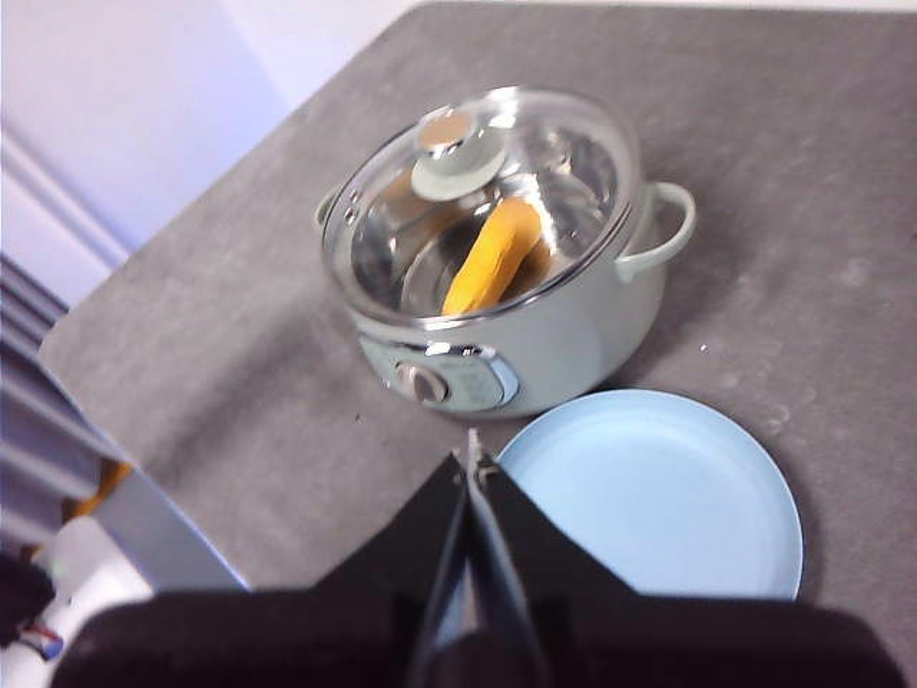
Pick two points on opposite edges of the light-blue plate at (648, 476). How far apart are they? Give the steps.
True size ≈ 18.2 cm
Edge pixels: (559, 407), (795, 593)
Size in pixels = √((795 − 559)² + (593 − 407)²) = 300 px
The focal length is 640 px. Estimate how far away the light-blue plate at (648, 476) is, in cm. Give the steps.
Depth = focal length × true size / size in pixels = 640 × 18.2 / 300 = 38.8 cm
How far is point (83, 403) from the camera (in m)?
0.693
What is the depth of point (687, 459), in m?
0.429
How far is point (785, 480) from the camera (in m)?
0.407
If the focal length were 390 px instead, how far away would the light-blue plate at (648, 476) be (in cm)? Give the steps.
Depth = focal length × true size / size in pixels = 390 × 18.2 / 300 = 23.7 cm
